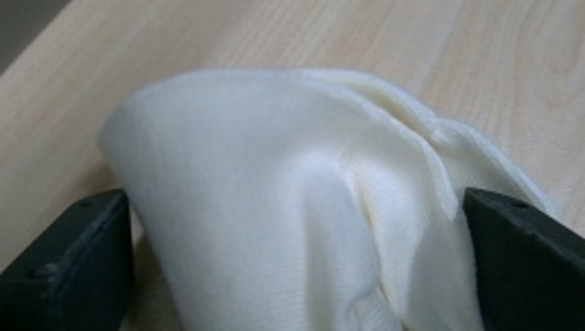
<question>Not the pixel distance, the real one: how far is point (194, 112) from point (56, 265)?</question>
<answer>Between point (194, 112) and point (56, 265), the distance is 1.5 inches.</answer>
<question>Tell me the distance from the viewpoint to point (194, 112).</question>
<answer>Point (194, 112) appears at a camera distance of 3.5 inches.</answer>
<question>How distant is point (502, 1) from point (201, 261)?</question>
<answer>The 3D distance between point (201, 261) and point (502, 1) comes to 5.5 inches.</answer>
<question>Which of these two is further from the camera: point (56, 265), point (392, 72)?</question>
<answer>Comparing point (56, 265) with point (392, 72), the object at greater depth is point (392, 72).</answer>
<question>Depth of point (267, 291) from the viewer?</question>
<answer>From the lens, point (267, 291) is about 3.1 inches away.</answer>
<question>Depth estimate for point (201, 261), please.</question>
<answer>The camera sees point (201, 261) at a depth of 3.2 inches.</answer>
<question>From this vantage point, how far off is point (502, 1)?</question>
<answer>The distance from the camera to point (502, 1) is 6.4 inches.</answer>
